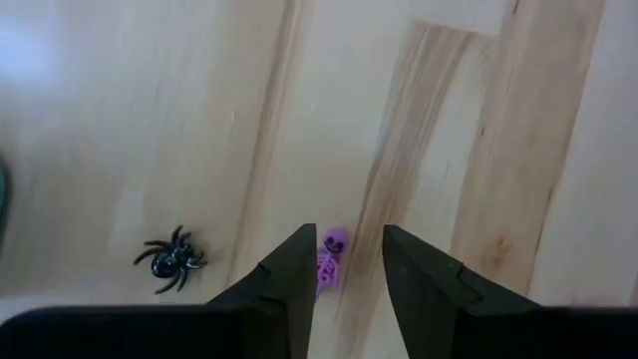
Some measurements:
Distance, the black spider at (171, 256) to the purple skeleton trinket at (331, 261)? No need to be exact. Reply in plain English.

The distance from the black spider at (171, 256) to the purple skeleton trinket at (331, 261) is 8 cm.

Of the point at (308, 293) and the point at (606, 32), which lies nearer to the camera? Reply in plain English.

Weighing the point at (308, 293) against the point at (606, 32) for camera distance, the nearer is the point at (308, 293).

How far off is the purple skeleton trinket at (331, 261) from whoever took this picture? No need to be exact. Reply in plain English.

The estimated depth of the purple skeleton trinket at (331, 261) from the camera is 15 cm.

